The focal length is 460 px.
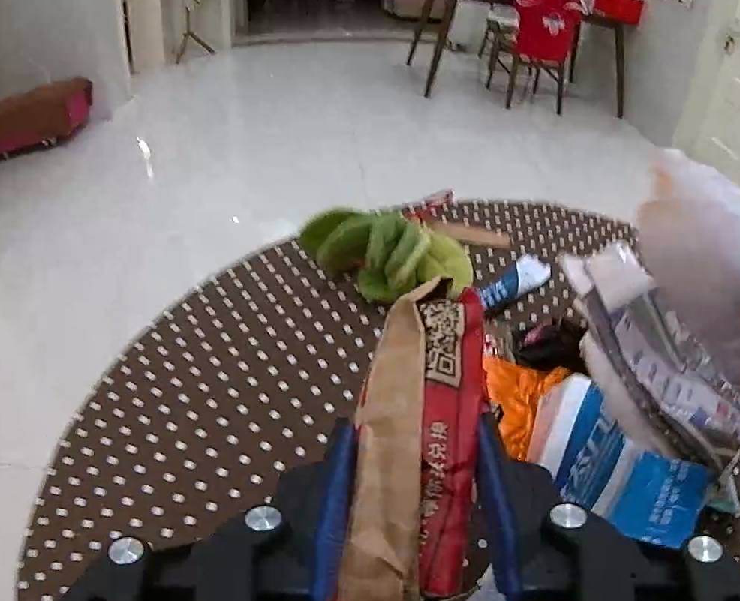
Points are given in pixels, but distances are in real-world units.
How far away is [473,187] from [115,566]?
6.375ft

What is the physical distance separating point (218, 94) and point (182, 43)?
4.909 ft

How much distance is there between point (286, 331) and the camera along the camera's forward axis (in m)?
0.261

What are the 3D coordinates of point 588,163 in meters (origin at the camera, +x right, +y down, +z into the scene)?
(1.130, -0.728, 2.162)

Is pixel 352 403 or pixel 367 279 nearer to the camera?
pixel 352 403

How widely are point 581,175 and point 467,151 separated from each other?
575mm

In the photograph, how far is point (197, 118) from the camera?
97.38 inches

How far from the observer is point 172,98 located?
2.809 m

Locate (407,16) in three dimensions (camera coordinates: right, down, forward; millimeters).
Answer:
(354, -3261, 4586)

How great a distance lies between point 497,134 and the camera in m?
2.344

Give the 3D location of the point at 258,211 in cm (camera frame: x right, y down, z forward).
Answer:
(-42.4, -33.7, 170.2)

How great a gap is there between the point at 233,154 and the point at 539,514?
2243mm

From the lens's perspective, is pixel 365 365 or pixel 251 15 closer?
pixel 365 365

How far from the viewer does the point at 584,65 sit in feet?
10.436

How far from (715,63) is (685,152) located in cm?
65.3

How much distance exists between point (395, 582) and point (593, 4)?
11.889 ft

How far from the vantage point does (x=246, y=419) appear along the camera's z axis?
0.715 feet

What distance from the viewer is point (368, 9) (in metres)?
4.796

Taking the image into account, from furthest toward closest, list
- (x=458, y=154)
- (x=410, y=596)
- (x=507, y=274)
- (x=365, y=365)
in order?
(x=458, y=154) > (x=507, y=274) > (x=365, y=365) > (x=410, y=596)

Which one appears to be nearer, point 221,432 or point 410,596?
point 410,596

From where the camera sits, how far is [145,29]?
316.9 centimetres

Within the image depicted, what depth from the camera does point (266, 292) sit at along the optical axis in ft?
0.931

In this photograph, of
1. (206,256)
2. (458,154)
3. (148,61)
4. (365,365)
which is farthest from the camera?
(148,61)
